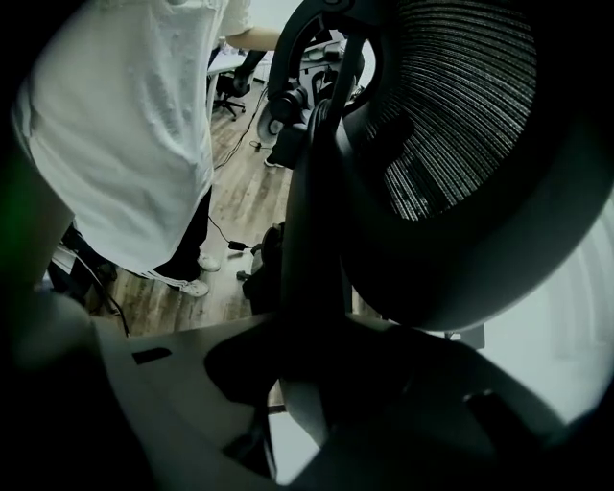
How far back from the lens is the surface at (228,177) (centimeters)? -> 117.6 cm
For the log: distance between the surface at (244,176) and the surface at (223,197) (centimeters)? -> 31.8 cm
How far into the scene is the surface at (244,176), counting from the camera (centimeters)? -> 125.8 cm
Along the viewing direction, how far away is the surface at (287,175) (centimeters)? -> 152.8 cm
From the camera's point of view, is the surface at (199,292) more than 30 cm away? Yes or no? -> Yes
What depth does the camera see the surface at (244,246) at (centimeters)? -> 100.3 cm
